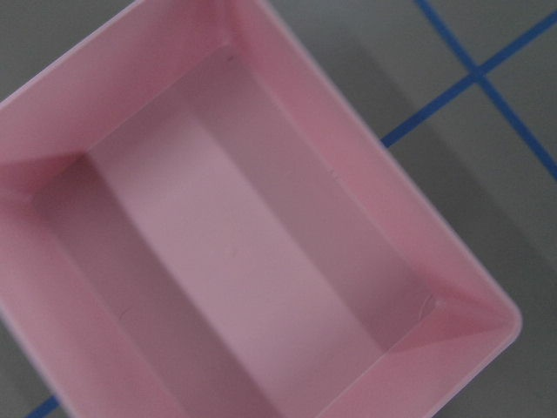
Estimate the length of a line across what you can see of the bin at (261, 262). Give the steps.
Actual size ≈ 25.2 cm
Edge pixels: (55, 391), (370, 133)
Apparent size = √((370 - 55)² + (391 - 133)²) = 407 px
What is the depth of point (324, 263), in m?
0.346
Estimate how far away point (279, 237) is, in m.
0.349
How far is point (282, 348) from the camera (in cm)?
33.8
